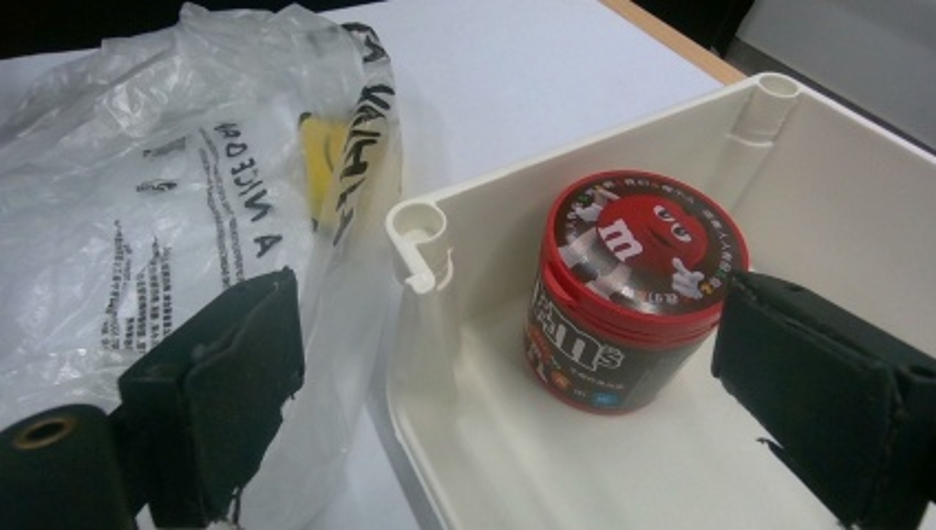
[request] Edge to edge, how wide is the round red-rimmed candy tin at x=641, y=250 in millimetres? A rough figure will do.
[reply] 56
[request] How far does the camera sit from the round red-rimmed candy tin at x=641, y=250 in millimetres? A rough figure will do.
[reply] 148
[request] the depth at the bag at x=199, y=146 in millimetres? A rough figure will do.
[reply] 284
[request] Please estimate the real-world length of the round red-rimmed candy tin at x=641, y=250, taking its longest visible dimension. Use millimetres. A rough figure will do.
[reply] 92
